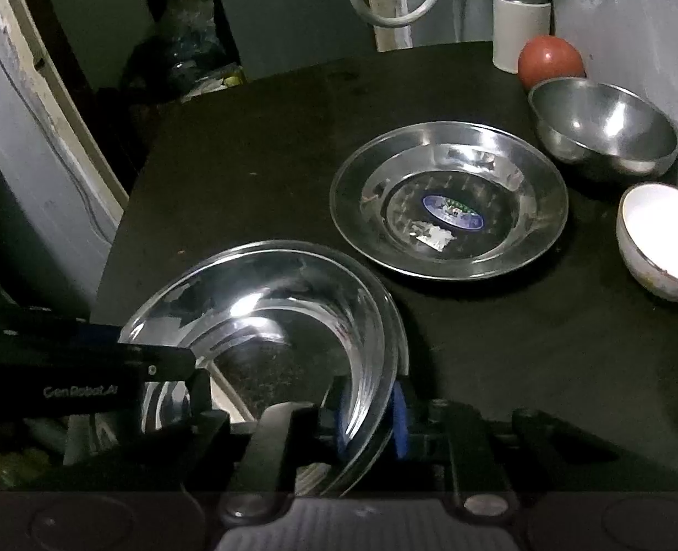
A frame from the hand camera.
Query: Depth-wise, which is further back, the steel bowl at pixel x=605, y=132 or the point at x=290, y=30?
Result: the point at x=290, y=30
Query: How far away from the viewer does the white canister at pixel x=519, y=27 sit, in cm?
Result: approximately 35.4 centimetres
Query: Along the viewing direction, how far away is the red ball at pixel x=550, y=60, in cm?
Result: approximately 31.3 centimetres
